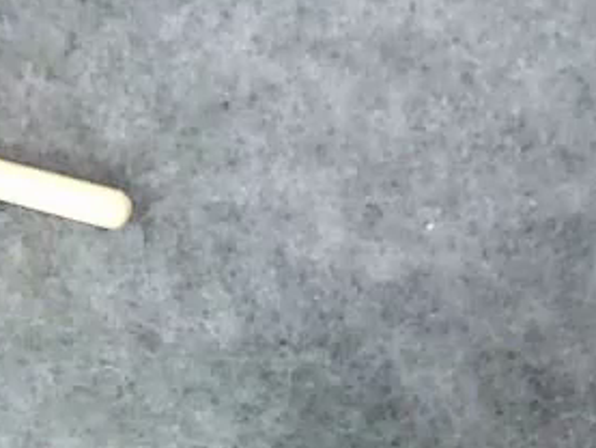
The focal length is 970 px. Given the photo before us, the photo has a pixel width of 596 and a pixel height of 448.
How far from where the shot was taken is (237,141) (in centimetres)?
14.8

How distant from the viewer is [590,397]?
137mm

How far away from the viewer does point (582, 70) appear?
14.7cm

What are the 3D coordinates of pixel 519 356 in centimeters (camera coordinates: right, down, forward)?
(3.2, 1.9, 13.9)

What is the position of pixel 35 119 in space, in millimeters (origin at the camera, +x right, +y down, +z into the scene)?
(-40, -16, 150)

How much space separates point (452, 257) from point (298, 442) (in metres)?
0.04

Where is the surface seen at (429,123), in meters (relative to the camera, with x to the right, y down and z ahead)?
(0.020, -0.015, 0.147)

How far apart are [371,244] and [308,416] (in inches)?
1.06

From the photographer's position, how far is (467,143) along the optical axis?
14.6cm

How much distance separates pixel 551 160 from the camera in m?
0.14

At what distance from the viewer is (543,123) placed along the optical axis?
0.478 ft

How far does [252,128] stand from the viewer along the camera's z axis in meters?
0.15

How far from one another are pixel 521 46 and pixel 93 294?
7.4cm

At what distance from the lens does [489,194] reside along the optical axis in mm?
144

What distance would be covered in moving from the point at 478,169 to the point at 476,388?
0.03 meters

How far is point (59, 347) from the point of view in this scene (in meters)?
0.14

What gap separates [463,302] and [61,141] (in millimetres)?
65
